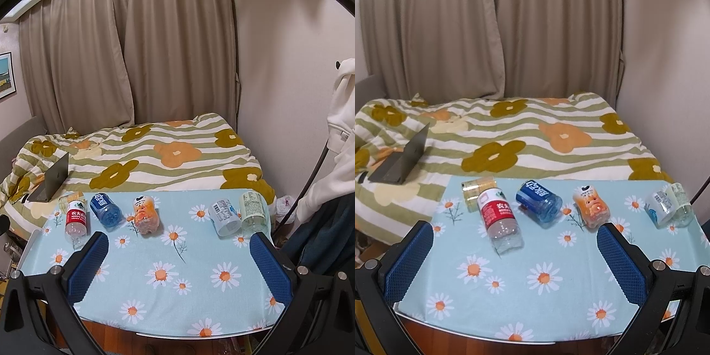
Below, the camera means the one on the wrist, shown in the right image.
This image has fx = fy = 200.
Tell me how wide the blue cup at <539, 202> is. (Unit: meters)
Answer: Approx. 0.059 m
Is the bed at <517, 138> or is the orange cup at <592, 209> the farther one from the camera?
Answer: The bed
What is the longest measurement of the blue cup at <539, 202>? (Unit: meters)
Answer: Approx. 0.107 m
Please give distance of the red-labelled cup at <499, 222> from the blue cup at <539, 202>. (Unit: meters)
Answer: Approx. 0.092 m
